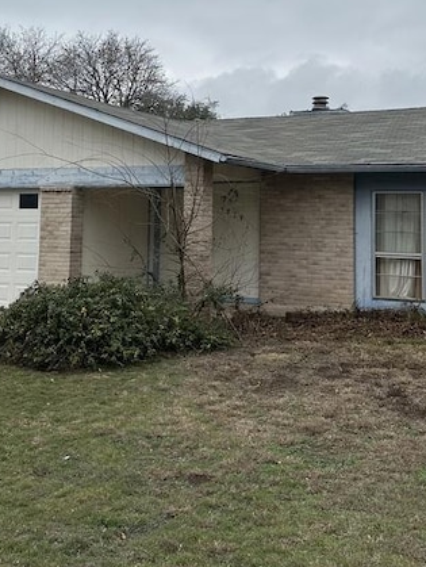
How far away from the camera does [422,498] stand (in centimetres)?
490

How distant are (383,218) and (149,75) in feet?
89.6

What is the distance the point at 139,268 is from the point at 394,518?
11137 millimetres

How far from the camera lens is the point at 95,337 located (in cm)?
887

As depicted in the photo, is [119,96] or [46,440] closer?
[46,440]

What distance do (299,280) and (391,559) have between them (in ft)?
29.8

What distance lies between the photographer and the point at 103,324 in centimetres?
902

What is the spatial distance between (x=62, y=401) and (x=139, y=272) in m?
7.90

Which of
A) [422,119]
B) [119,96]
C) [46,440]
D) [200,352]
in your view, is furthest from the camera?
[119,96]

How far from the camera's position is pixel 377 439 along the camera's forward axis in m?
6.22

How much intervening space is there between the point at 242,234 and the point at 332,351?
3.98 m

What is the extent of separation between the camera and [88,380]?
8.30 m

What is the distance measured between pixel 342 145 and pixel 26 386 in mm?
7836

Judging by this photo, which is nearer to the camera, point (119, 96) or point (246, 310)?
point (246, 310)

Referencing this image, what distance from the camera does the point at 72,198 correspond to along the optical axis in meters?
13.1

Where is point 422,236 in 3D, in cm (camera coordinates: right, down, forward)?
(348, -80, 1209)

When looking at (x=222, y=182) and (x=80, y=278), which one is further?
(x=222, y=182)

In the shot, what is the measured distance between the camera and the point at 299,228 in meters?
13.0

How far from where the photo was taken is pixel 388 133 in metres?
13.9

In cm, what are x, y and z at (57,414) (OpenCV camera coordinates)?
(-142, 117, 693)

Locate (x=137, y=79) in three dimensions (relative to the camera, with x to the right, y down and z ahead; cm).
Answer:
(-398, -1067, 3704)

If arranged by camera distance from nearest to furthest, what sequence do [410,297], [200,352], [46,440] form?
1. [46,440]
2. [200,352]
3. [410,297]

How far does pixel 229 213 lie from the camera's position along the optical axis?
527 inches
